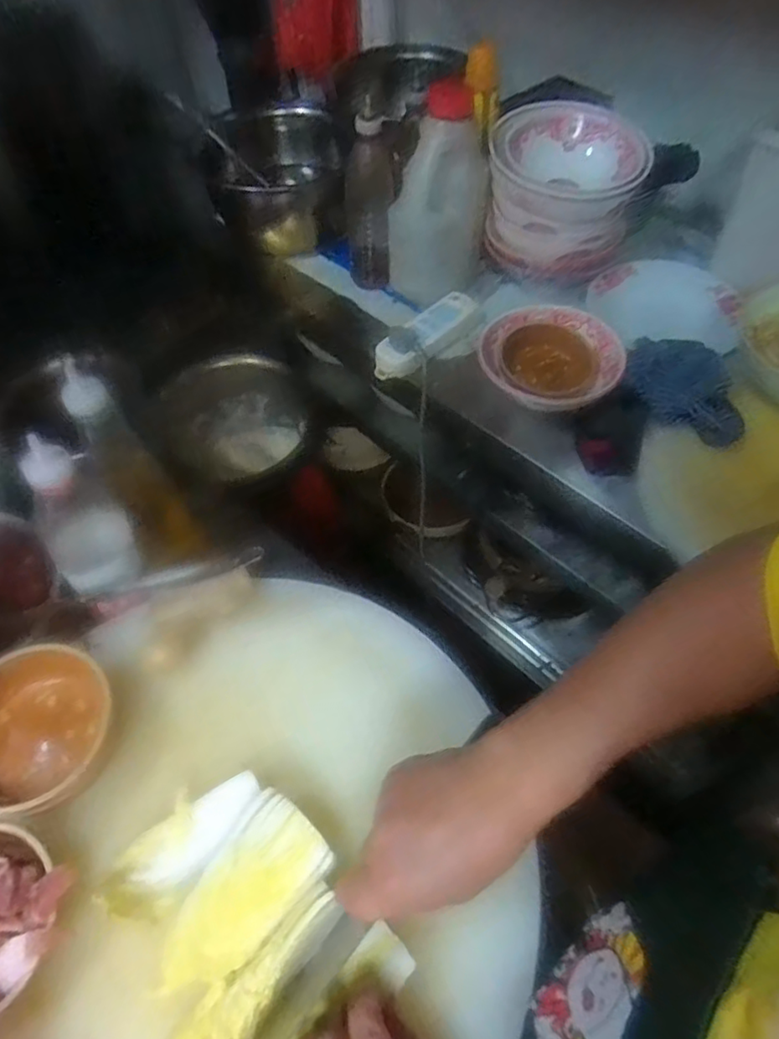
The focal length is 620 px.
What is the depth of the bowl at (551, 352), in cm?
76.1
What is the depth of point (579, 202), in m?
0.761
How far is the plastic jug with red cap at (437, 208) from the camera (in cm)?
82.9
